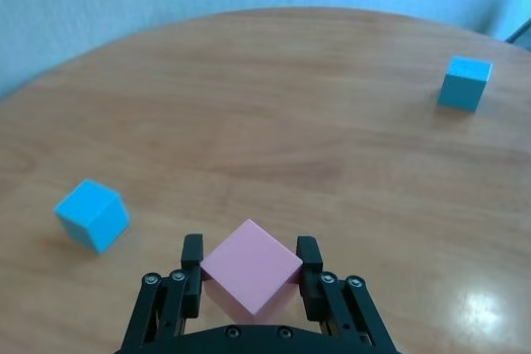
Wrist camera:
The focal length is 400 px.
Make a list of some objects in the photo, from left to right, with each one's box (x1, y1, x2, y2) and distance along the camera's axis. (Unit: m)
blue cube: [55, 180, 129, 254], 0.245 m
blue cube: [438, 56, 492, 112], 0.314 m

